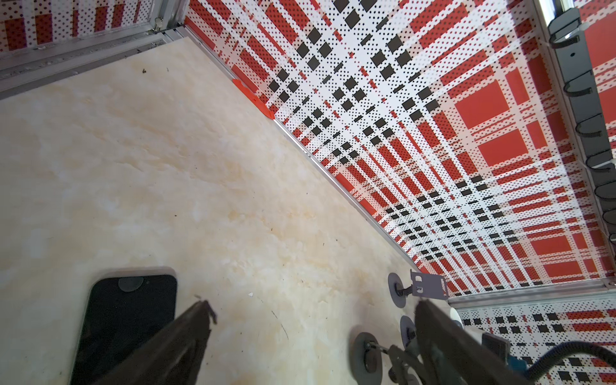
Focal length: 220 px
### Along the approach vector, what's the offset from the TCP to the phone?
3.3 inches

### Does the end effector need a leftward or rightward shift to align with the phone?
left

